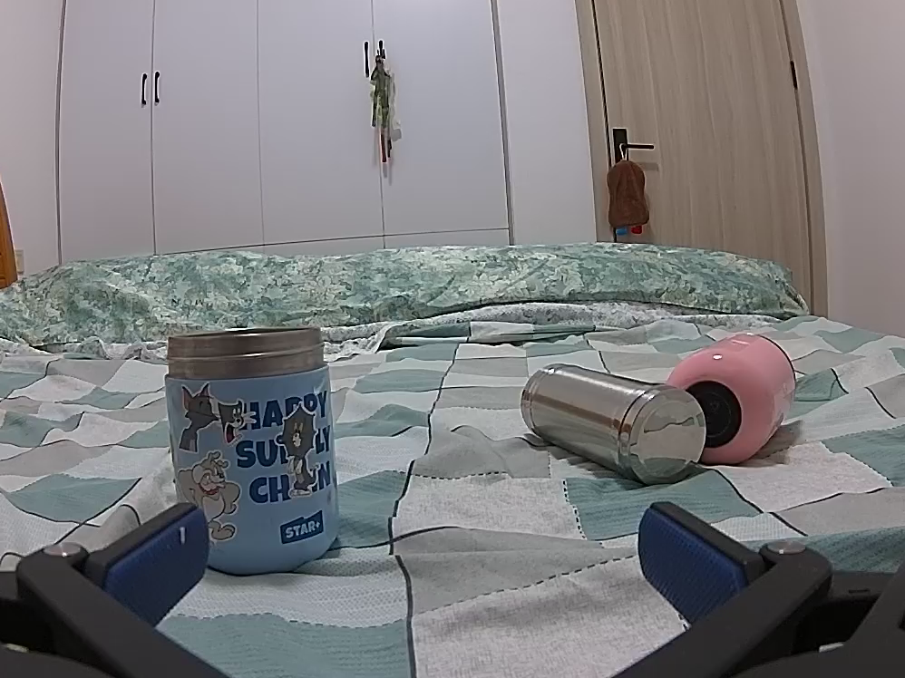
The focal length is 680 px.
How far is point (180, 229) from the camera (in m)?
2.368
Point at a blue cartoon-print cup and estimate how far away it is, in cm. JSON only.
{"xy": [248, 396], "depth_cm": 29.3}
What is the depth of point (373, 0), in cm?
225.1
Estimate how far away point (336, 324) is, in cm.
113.8
